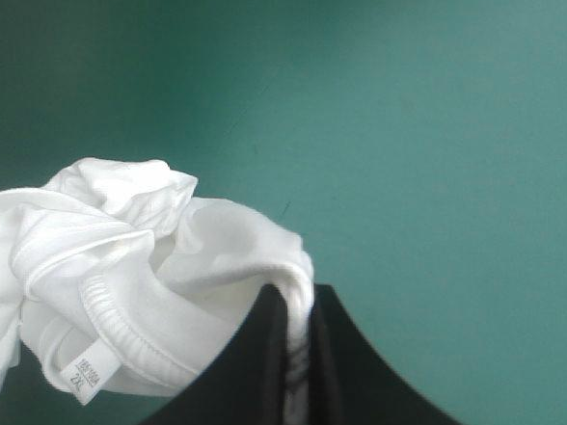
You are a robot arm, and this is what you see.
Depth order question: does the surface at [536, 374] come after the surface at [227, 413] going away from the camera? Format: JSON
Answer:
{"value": true}
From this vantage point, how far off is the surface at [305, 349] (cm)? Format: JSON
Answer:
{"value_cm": 10.7}
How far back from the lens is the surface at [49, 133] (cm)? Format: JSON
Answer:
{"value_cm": 39.0}
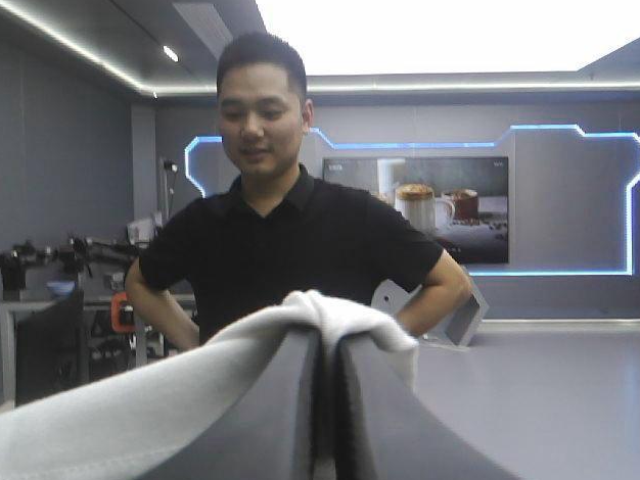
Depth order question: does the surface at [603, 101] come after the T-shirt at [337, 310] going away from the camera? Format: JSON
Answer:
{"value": true}
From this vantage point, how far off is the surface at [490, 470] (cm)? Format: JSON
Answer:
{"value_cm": 6.4}
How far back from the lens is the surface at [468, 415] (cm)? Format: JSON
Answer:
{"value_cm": 318.3}
